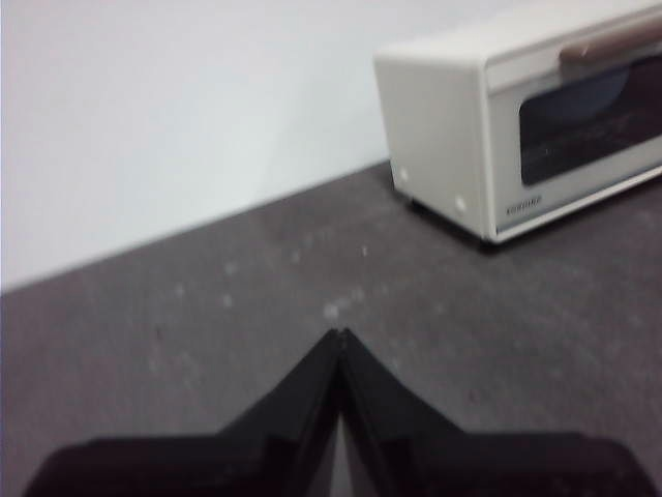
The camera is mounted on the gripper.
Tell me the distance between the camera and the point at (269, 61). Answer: roughly 688 millimetres
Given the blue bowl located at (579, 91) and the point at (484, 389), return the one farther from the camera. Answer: the blue bowl located at (579, 91)
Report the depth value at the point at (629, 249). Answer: roughly 449 millimetres
